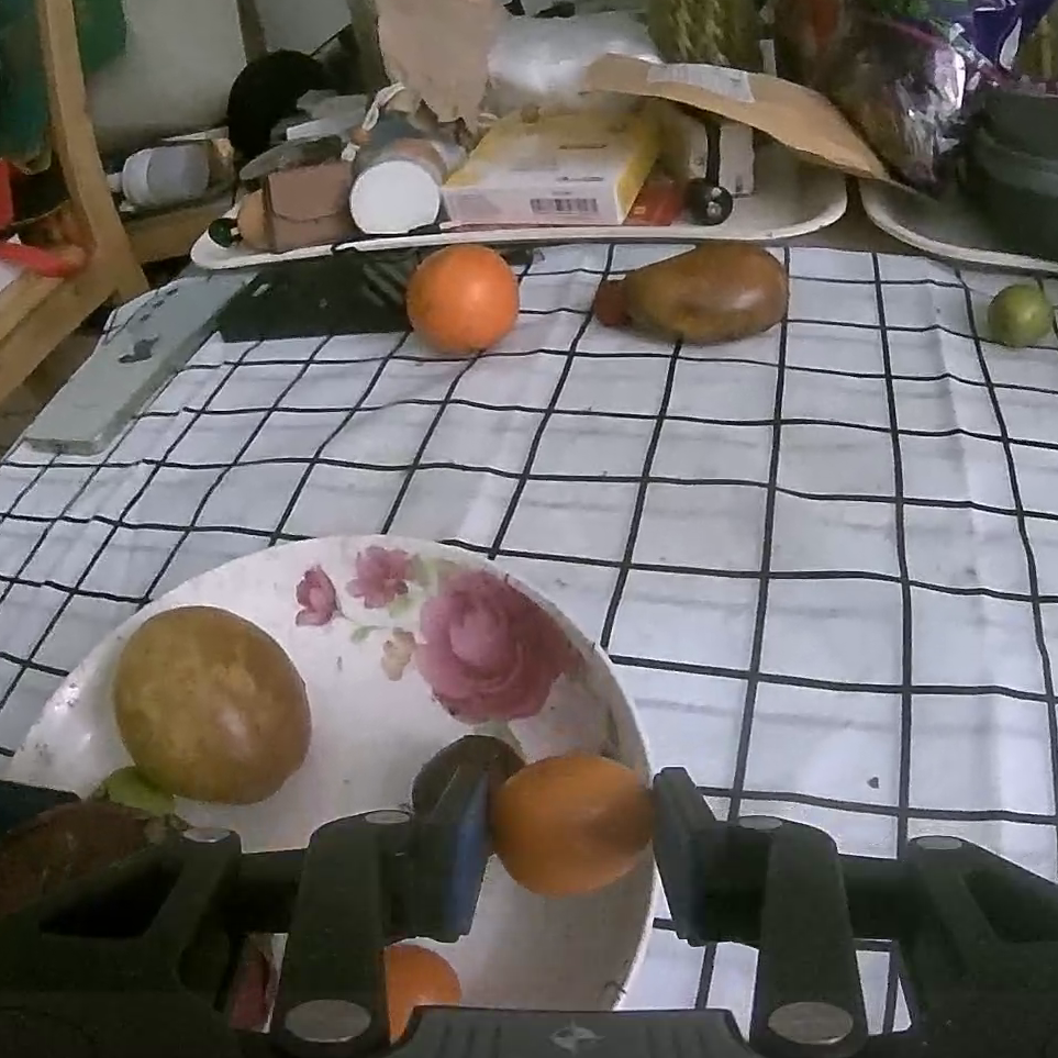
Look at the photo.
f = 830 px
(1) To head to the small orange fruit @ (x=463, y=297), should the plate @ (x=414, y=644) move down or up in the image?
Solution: Up
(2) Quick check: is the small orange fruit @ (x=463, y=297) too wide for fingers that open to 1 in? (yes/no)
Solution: Yes
